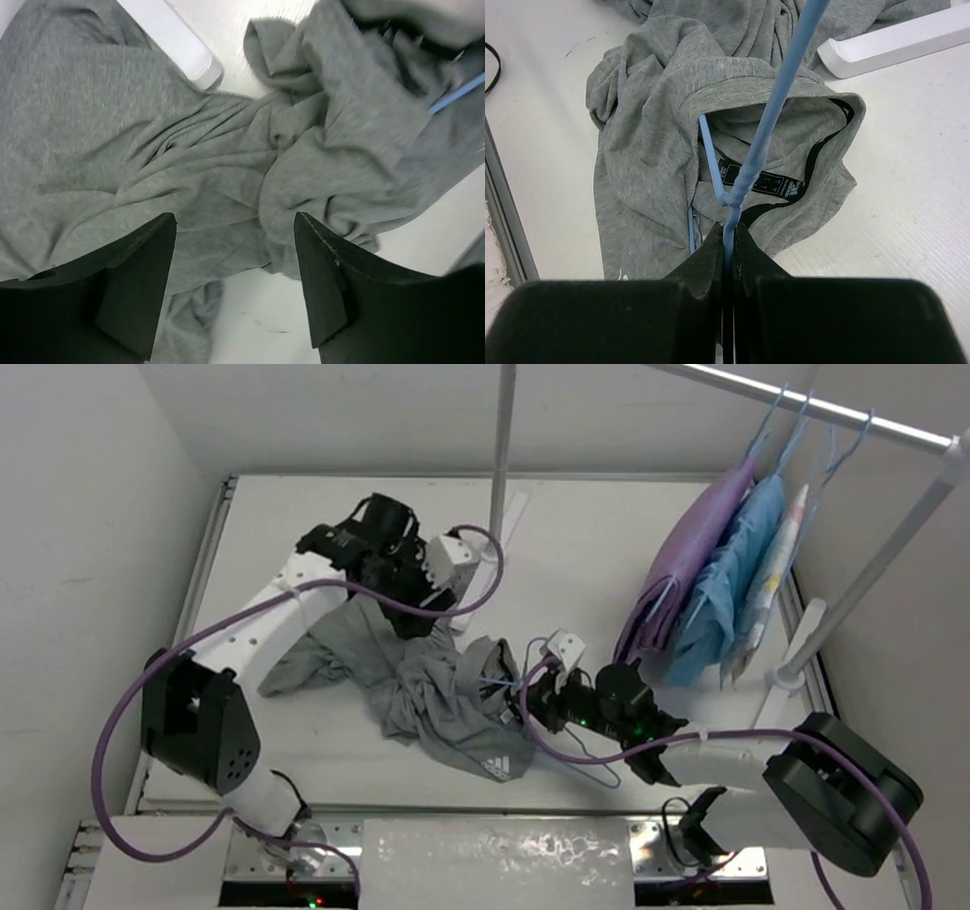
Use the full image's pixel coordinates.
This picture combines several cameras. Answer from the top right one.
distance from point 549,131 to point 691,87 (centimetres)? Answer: 21.8 centimetres
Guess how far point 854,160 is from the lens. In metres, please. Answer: 0.244 metres
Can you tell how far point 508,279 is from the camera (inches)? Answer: 9.6 inches
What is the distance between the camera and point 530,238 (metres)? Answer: 0.262 metres
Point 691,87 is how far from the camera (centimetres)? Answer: 17.1 centimetres
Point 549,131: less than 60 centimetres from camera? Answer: yep
